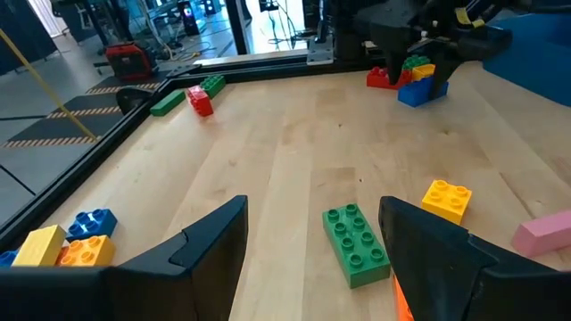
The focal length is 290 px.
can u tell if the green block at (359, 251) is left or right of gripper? right
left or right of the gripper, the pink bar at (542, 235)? right
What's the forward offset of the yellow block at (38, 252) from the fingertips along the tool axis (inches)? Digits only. 3.9
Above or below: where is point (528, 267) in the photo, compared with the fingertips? below
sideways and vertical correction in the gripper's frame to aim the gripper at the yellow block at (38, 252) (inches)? 8.5 to the left / 3.7 down
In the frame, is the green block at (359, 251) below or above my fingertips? below
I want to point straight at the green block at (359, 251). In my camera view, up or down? down
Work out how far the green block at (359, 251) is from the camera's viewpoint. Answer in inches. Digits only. 8.6
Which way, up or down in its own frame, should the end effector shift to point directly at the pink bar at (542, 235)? down
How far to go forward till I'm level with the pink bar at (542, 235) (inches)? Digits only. 3.0
